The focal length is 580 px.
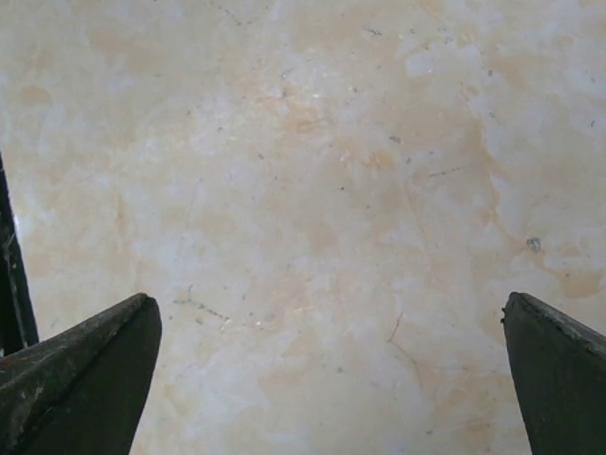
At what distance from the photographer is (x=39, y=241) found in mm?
339

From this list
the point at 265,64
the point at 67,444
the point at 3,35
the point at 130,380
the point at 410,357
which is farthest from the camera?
the point at 3,35

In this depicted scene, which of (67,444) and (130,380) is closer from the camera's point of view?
(67,444)

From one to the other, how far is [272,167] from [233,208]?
3.0cm

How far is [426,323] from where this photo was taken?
27.4 centimetres

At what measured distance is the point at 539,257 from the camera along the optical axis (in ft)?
0.87

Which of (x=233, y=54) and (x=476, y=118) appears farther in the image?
(x=233, y=54)

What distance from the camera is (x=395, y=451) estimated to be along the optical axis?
0.27 m

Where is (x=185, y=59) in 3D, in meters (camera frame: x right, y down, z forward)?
(-0.066, -0.095, 0.334)

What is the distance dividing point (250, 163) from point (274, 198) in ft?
0.08

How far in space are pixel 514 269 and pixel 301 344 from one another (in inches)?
4.32

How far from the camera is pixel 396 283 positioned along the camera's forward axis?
281 mm

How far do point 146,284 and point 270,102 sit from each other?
11.8cm

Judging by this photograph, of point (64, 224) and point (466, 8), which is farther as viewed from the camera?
point (64, 224)

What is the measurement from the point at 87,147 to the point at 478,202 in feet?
0.72

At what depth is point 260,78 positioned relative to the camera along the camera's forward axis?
1.048 feet

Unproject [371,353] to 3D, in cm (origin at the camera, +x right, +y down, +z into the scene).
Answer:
(3.4, 6.1, 27.9)

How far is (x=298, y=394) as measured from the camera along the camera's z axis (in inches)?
11.22

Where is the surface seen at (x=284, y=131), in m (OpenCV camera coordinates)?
(-0.009, -0.051, 0.310)

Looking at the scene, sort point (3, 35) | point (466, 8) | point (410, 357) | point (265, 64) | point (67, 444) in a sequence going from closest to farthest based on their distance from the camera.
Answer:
point (67, 444) < point (410, 357) < point (466, 8) < point (265, 64) < point (3, 35)

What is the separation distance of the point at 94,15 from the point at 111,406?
0.983ft

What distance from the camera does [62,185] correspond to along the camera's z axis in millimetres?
341

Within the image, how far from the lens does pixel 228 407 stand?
294mm
